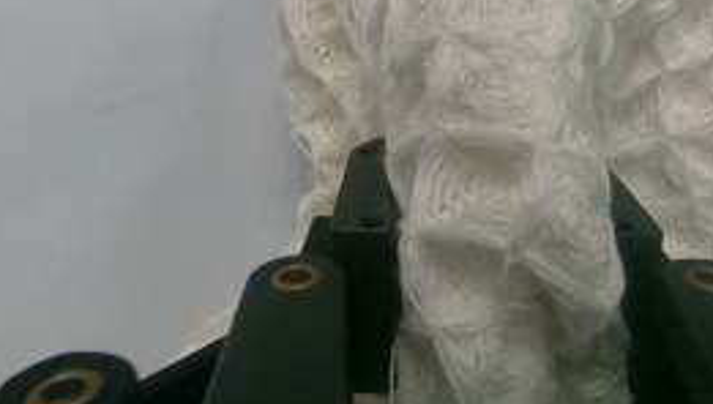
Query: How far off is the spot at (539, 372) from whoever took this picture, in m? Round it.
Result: 0.07
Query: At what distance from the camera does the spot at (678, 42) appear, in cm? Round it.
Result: 10
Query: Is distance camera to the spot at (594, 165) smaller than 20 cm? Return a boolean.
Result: True
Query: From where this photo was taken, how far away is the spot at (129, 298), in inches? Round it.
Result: 5
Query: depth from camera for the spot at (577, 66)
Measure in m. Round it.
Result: 0.07
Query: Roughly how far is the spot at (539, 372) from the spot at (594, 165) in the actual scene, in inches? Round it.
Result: 1
